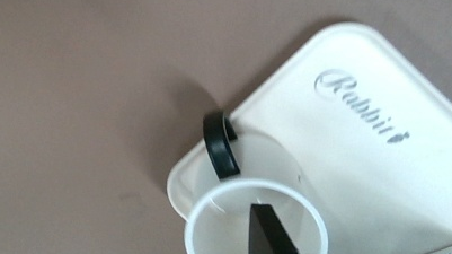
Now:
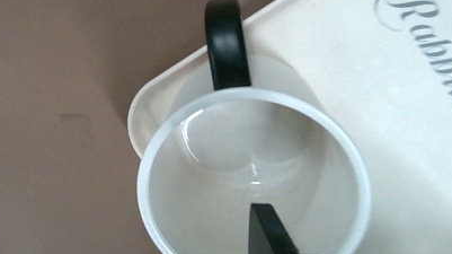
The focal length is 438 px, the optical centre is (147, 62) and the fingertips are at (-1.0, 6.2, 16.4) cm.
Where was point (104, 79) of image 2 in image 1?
[143, 165]
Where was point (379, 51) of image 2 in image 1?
[325, 115]
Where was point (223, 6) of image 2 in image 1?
[213, 118]
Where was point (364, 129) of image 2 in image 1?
[329, 169]
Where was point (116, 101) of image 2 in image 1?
[156, 179]
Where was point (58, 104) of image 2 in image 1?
[115, 187]
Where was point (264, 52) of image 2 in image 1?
[249, 131]
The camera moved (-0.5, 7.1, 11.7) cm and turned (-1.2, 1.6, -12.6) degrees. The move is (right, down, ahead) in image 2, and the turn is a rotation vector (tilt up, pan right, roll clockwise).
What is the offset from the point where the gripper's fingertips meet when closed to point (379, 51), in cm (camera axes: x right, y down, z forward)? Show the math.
Match in image 1: (325, 115)
Lens distortion: small
Corrected for the turn = (325, 115) rotated by (1.2, -1.6, 12.6) degrees = (296, 141)
Shift in y = 141 - 51 = 90 px
Pixels from centre = 141 - 62 = 79 px
Depth = (focal length · move down - pixels from centre · move ahead) / shift = (438 · 7.1 - 79 · 11.7) / 90 = (3109.8 - 924.3) / 90 = 2185.5 / 90 = 24.3 cm
Right of the camera = (x - centre x) · depth / focal length = (379 - 147) · 24.3 / 438 = 12.9 cm
Down from the camera = (y - centre y) · depth / focal length = (51 - 62) · 24.3 / 438 = -0.6 cm
From the fingertips = (right, down, depth) - fingertips = (12.9, -0.6, 24.3) - (-1.0, 6.2, 16.4) = (13.9, -6.8, 7.9) cm
If I closed now, would that point be between the fingertips? no
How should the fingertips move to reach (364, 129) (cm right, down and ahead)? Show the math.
Match in image 1: (329, 169)
Lens distortion: small
Corrected for the turn = (329, 169) rotated by (1.2, -1.6, 12.6) degrees = (288, 193)
Shift in x = 288 - 364 = -76 px
Pixels from centre = 288 - 147 = 141 px
Depth = (focal length · move right - pixels from centre · move ahead) / shift = (438 · (-0.5) - 141 · 11.7) / (-76) = (-219 - 1649.7) / (-76) = -1868.7 / (-76) = 24.6 cm
Right of the camera = (x - centre x) · depth / focal length = (364 - 147) · 24.6 / 438 = 12.2 cm
Down from the camera = (y - centre y) · depth / focal length = (129 - 62) · 24.6 / 438 = 3.8 cm
From the fingertips = (right, down, depth) - fingertips = (12.2, 3.8, 24.6) - (-1.0, 6.2, 16.4) = (13.2, -2.4, 8.2) cm
If I closed now, would that point be between the fingertips? no
